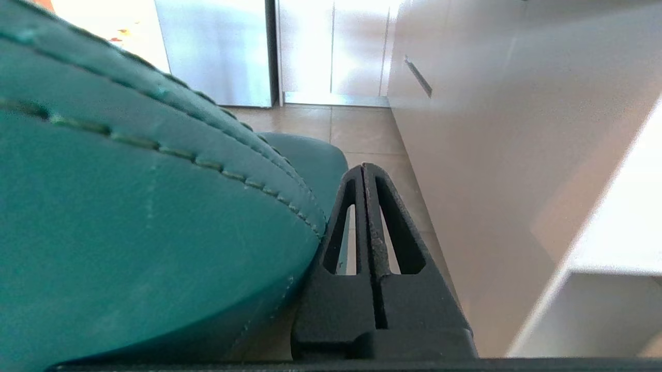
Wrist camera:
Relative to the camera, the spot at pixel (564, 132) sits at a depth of 51 cm.
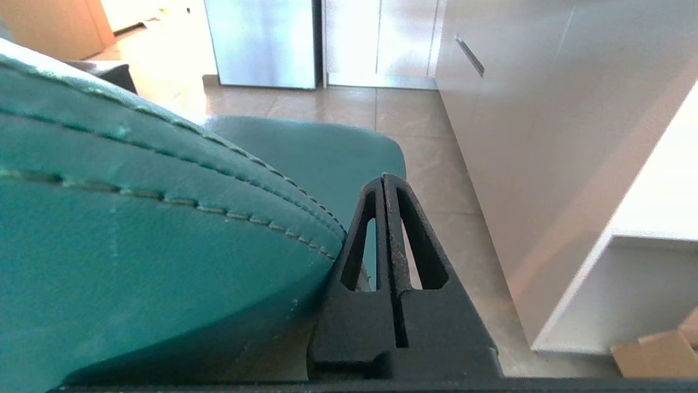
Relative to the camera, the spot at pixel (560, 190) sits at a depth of 73 cm.
